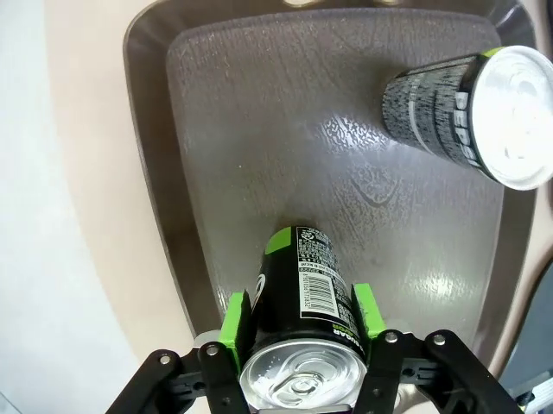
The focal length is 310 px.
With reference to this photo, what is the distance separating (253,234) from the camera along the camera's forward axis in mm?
227

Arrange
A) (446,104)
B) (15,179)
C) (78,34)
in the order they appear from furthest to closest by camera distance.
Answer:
1. (15,179)
2. (78,34)
3. (446,104)

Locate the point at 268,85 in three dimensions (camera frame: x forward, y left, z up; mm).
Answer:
(186, 9, 88)

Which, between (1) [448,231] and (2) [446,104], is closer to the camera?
(2) [446,104]

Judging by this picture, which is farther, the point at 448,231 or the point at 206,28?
the point at 448,231

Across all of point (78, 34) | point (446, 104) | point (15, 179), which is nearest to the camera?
point (446, 104)

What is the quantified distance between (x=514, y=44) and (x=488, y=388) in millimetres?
235

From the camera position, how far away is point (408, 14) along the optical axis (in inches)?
6.45

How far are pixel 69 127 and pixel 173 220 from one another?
0.116 m

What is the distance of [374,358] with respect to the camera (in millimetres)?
89

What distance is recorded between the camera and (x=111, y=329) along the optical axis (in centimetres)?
27.6

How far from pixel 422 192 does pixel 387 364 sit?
16.1 cm

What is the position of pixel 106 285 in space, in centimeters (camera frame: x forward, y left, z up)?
(25.3, 16.3, -5.8)

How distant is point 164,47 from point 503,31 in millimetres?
245

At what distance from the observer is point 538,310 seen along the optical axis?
26.6 cm

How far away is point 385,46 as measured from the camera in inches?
6.84

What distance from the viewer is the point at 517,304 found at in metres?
0.264

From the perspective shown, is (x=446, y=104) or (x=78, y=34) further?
(x=78, y=34)

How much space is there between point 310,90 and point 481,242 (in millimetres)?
188

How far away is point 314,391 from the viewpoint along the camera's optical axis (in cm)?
10.6

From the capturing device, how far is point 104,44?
0.565 ft

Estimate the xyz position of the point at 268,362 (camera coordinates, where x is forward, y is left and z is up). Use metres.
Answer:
(0.102, 0.005, -0.049)

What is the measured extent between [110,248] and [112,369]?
6.86 inches
